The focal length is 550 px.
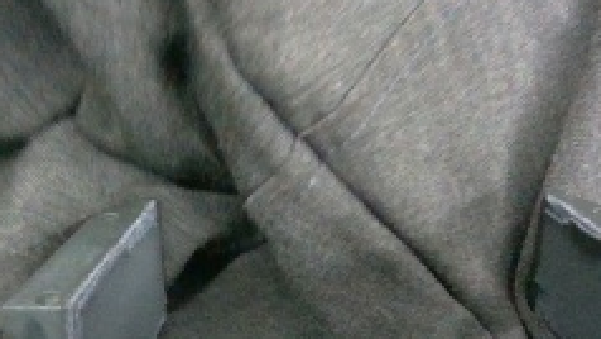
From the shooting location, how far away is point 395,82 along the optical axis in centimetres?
11.2

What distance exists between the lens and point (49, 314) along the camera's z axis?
6.7 cm

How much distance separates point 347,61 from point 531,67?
3.4cm

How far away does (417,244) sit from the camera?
9.4 centimetres

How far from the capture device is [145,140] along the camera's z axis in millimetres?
94

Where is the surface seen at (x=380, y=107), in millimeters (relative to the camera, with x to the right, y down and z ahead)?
(16, -12, 112)

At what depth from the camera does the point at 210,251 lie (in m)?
0.11

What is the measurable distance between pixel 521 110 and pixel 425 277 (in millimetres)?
35

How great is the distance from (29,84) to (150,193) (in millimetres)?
27

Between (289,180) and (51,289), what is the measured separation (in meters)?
0.04

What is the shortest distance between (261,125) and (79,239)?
0.110 ft

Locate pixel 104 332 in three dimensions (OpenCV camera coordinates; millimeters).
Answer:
(-28, 23, 76)

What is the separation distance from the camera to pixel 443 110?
115mm

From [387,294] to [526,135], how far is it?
3.9 centimetres

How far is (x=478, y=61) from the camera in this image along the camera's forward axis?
116 mm

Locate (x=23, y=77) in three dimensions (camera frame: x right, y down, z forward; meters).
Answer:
(-0.046, -0.015, 0.093)

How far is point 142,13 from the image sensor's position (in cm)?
8.8

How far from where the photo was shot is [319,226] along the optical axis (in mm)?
91
